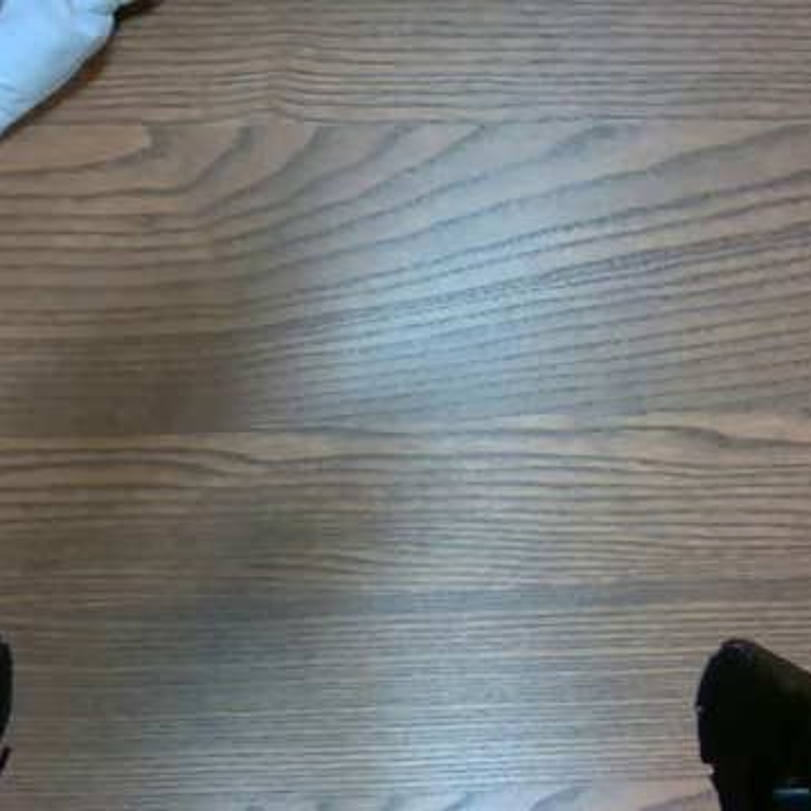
sideways offset of the cloth at pixel <1, 48> from fingertips (inches; positive means left):
4.8
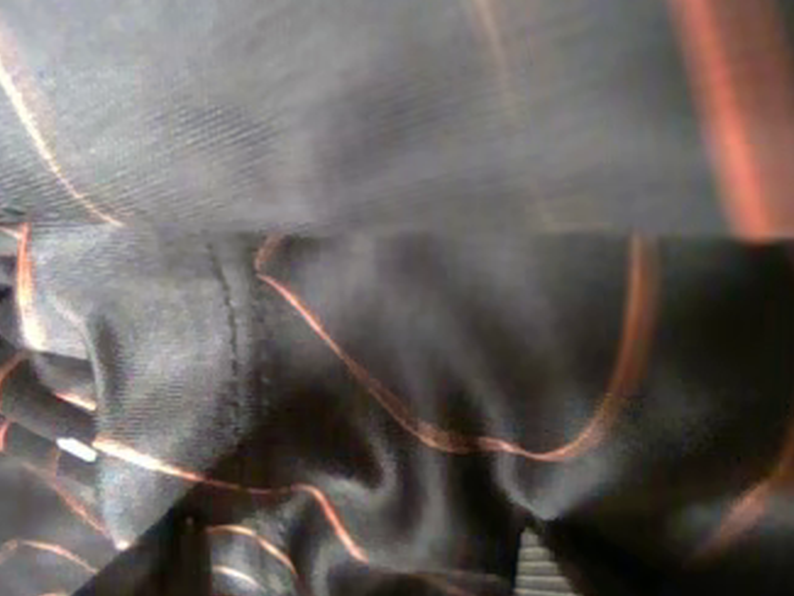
sideways offset of the lined fabric at pixel <448, 208> from fingertips (inches; use signs: + is left):
-0.3
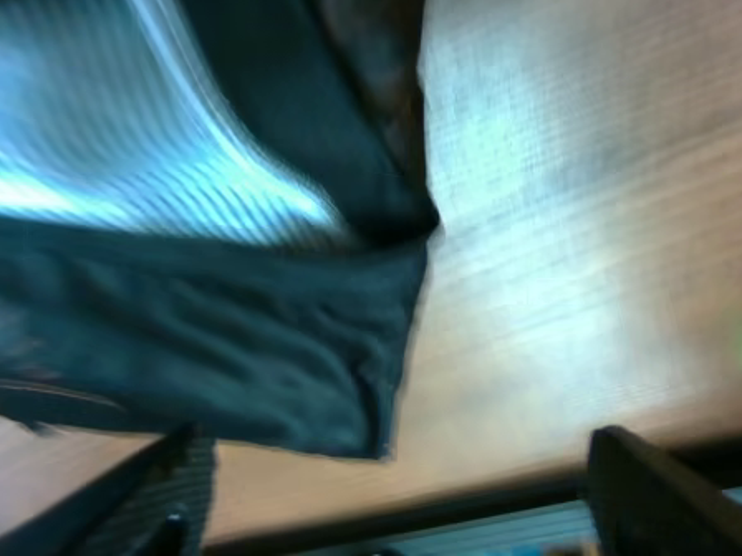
sideways offset of the lined fabric at pixel <42, 126> from fingertips (inches; count left as positive):
3.4
